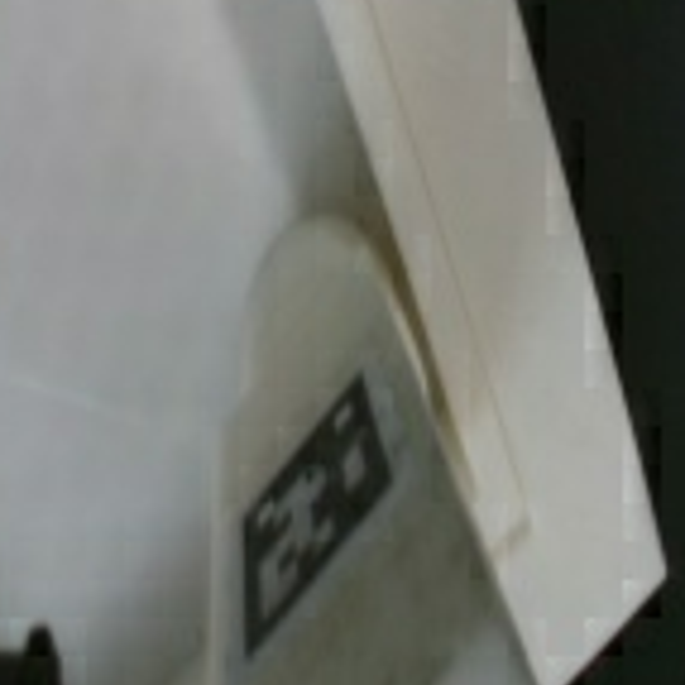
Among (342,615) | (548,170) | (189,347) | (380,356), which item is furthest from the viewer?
(189,347)

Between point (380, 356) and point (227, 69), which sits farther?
point (227, 69)

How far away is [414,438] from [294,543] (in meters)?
0.017

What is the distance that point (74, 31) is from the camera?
13.9cm

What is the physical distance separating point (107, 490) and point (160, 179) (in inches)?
1.52

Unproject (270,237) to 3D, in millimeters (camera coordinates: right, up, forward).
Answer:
(-14, 12, 150)

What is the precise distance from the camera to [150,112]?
0.143 metres

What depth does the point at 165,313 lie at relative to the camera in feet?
0.493

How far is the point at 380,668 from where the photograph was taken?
2.77 inches

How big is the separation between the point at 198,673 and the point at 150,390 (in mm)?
35

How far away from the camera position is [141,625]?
16.1 cm

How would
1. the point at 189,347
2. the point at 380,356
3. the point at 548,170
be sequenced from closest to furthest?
the point at 380,356 < the point at 548,170 < the point at 189,347

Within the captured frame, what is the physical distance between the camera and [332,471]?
3.75 inches

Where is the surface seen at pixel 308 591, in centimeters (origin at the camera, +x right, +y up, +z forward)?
(-0.4, -1.6, 8.5)

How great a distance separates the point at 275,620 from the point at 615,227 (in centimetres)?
10.5

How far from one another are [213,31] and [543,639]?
0.090 metres

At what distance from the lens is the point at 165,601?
0.161m

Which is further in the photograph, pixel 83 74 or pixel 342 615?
pixel 83 74

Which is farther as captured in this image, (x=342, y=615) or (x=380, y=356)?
(x=380, y=356)

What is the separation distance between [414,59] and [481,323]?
0.029 meters

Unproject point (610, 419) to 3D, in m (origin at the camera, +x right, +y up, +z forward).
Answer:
(0.049, -0.008, 0.139)

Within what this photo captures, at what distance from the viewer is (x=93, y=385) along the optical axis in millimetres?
151

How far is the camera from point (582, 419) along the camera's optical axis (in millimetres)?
138
